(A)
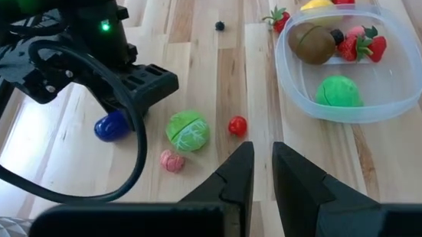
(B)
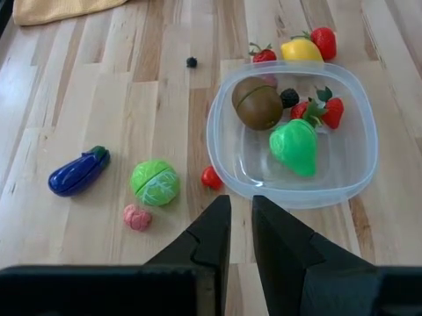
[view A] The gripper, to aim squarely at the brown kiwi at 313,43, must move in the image up.
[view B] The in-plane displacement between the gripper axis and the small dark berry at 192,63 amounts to 2.0 inches left and 1.9 inches up.
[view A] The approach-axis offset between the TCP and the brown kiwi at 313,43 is 9.8 inches.
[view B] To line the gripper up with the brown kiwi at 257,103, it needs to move 1.2 inches right.
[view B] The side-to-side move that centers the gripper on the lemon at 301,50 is 3.7 inches right.
